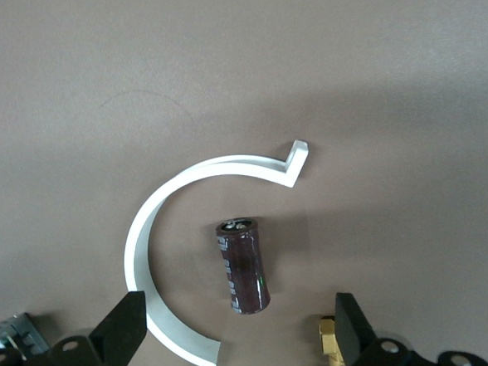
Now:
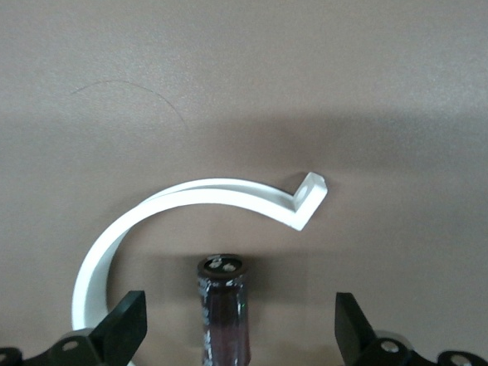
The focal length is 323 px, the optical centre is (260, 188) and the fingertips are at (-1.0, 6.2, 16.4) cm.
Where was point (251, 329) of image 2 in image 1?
[267, 276]
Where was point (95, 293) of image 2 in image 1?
[140, 261]
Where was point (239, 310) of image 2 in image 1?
[253, 259]
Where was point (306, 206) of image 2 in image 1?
[293, 166]
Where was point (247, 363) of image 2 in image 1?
[268, 301]
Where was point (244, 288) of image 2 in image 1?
[255, 241]
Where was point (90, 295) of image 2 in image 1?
[136, 264]
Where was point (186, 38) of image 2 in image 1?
[180, 48]
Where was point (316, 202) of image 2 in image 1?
[301, 161]
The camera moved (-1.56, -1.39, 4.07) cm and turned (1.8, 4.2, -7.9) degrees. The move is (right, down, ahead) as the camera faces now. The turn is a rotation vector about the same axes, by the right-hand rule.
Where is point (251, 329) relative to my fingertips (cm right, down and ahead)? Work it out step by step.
In image 1: (267, 276)
Lens distortion: small
With the camera's turn undone = (267, 276) rotated by (-1.8, -4.2, 7.9) degrees = (230, 286)
Parallax in y = 286 - 329 = -43 px
Pixels from centre = 286 - 188 = 98 px
Depth = (focal length * move down - pixels from centre * move ahead) / parallax = (323 * (-1.39) - 98 * 4.07) / (-43) = (-448.97 - 398.86) / (-43) = -847.83 / (-43) = 19.7 cm
Right of the camera = (x - centre x) * depth / focal length = (251 - 260) * 19.7 / 323 = -0.5 cm
Down from the camera = (y - centre y) * depth / focal length = (329 - 188) * 19.7 / 323 = 8.6 cm
Offset = (right, down, depth) - fingertips = (-0.5, 8.6, 19.7) - (-1.0, 6.2, 16.4) = (0.5, 2.4, 3.3) cm
If I closed now, would that point be between the fingertips? no
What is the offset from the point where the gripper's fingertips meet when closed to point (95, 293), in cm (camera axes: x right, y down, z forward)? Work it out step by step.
In image 1: (140, 261)
Lens distortion: small
With the camera's turn undone = (140, 261) rotated by (-1.8, -4.2, 7.9) degrees = (101, 255)
Parallax in y = 255 - 293 = -38 px
Pixels from centre = 255 - 188 = 67 px
Depth = (focal length * move down - pixels from centre * move ahead) / parallax = (323 * (-1.39) - 67 * 4.07) / (-38) = (-448.97 - 272.69) / (-38) = -721.66 / (-38) = 19.0 cm
Right of the camera ≈ -9.9 cm
Down from the camera ≈ 6.2 cm
Offset = (right, down, depth) - fingertips = (-9.9, 6.2, 19.0) - (-1.0, 6.2, 16.4) = (-8.9, 0.0, 2.6) cm
If I closed now, would that point be between the fingertips? no
